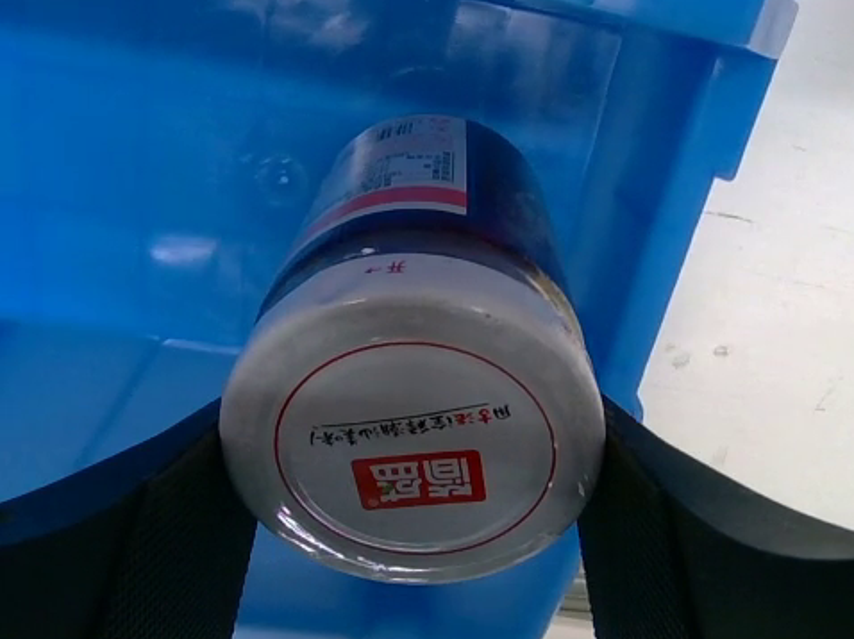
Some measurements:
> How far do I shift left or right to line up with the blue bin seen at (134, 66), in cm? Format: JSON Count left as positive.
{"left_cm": 9}
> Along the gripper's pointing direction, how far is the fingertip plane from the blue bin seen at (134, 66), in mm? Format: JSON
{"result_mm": 101}
